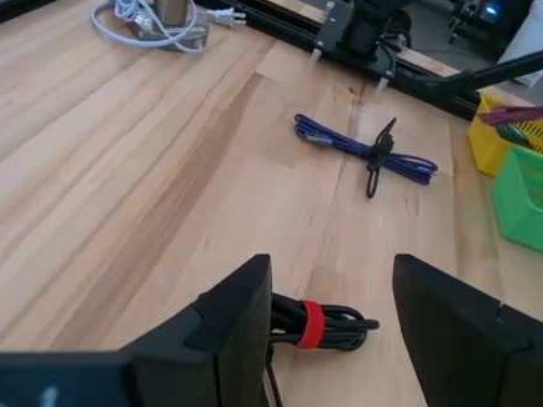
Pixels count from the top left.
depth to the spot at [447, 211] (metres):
0.432
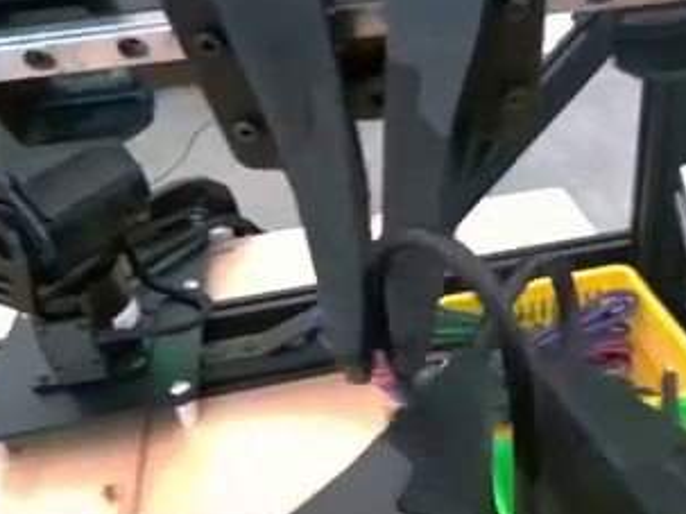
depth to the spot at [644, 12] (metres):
0.172
